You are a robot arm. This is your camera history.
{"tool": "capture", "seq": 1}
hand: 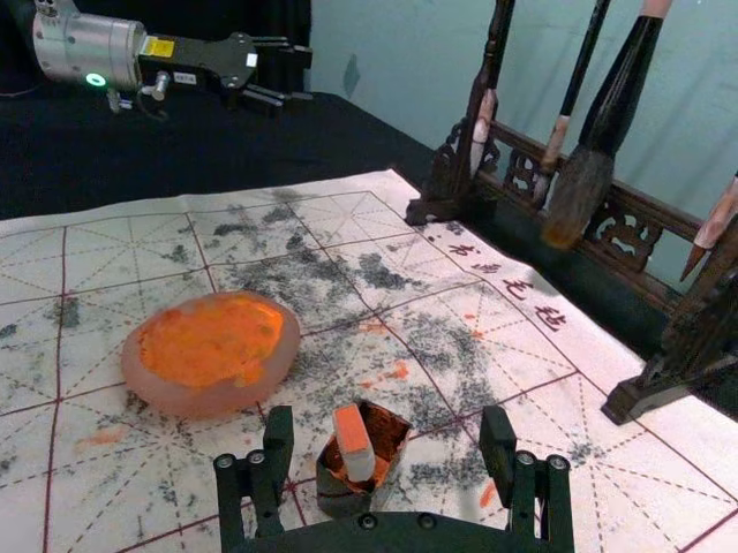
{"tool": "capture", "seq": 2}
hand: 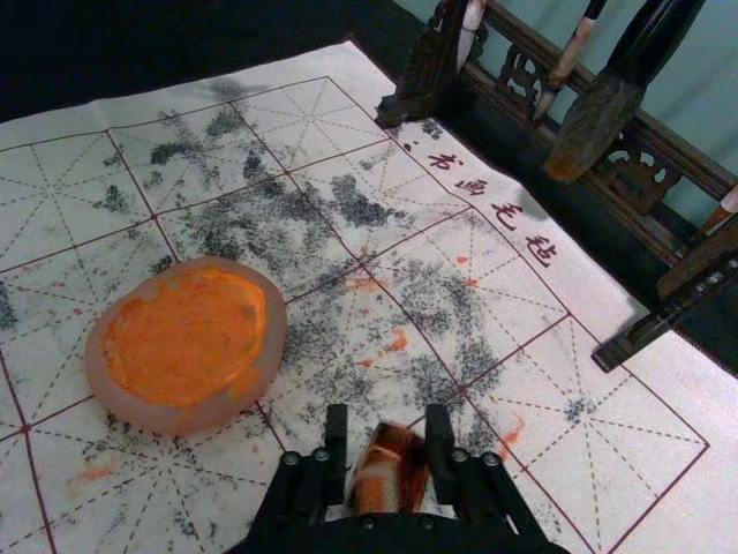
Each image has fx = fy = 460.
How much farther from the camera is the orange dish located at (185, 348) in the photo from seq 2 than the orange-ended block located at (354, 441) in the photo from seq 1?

7.9 centimetres.

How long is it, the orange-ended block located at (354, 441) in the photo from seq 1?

3.0 centimetres.

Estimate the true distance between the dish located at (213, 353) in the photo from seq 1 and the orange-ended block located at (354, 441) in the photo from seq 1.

13.8 centimetres.

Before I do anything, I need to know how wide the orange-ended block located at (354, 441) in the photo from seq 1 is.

1.1 centimetres.

